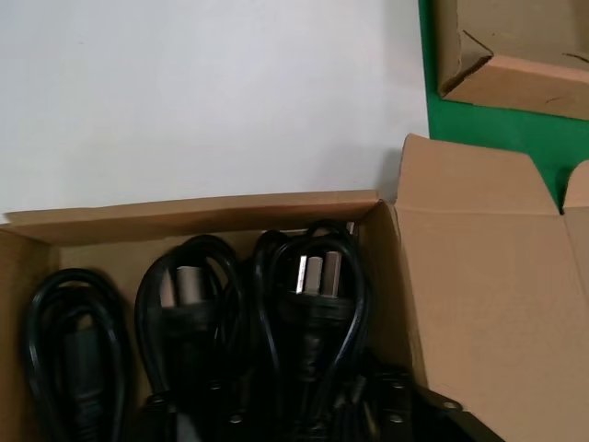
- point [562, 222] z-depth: 10.9 in
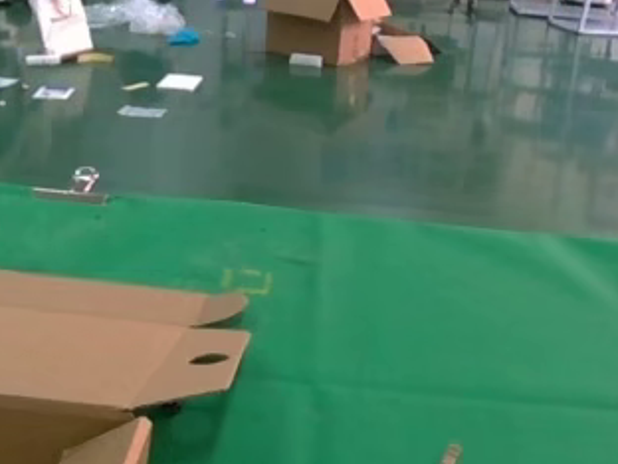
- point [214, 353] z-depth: 19.2 in
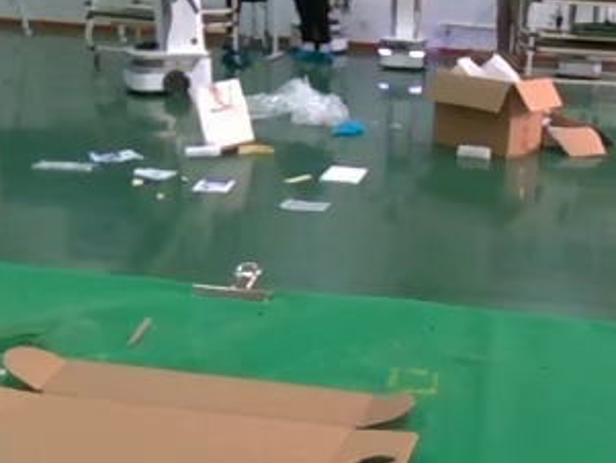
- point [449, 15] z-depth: 230.7 in
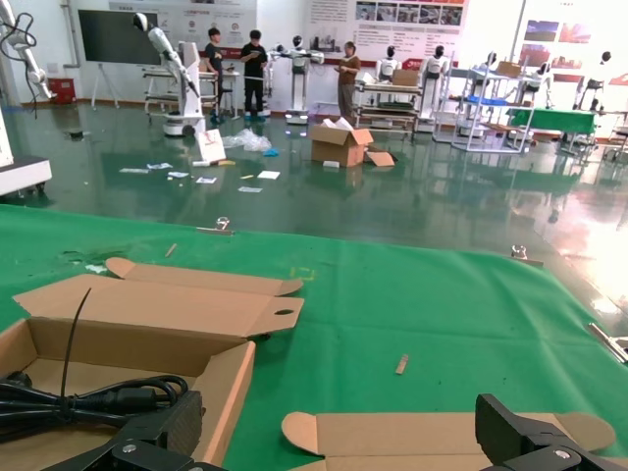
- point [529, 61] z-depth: 199.3 in
